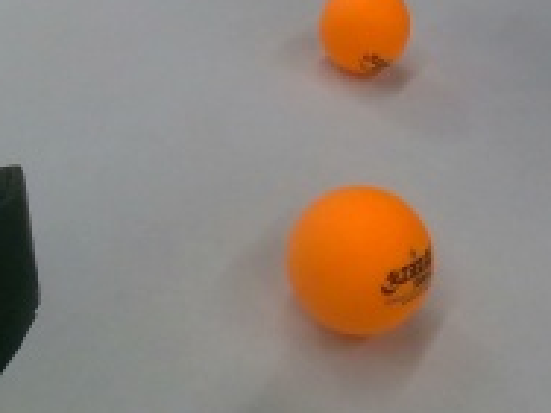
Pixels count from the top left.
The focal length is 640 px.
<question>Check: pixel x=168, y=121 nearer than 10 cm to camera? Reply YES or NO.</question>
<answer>NO</answer>
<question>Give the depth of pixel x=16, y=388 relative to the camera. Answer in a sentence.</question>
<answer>The camera depth at pixel x=16, y=388 is 16.0 cm.</answer>
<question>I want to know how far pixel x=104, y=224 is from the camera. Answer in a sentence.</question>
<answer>The camera depth at pixel x=104, y=224 is 20.3 cm.</answer>
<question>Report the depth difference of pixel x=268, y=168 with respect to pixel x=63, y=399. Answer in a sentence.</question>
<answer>The range offset of pixel x=268, y=168 beyond pixel x=63, y=399 is 7.1 cm.</answer>
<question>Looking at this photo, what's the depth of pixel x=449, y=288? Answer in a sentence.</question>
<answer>The camera is separated from pixel x=449, y=288 by 19.9 cm.</answer>
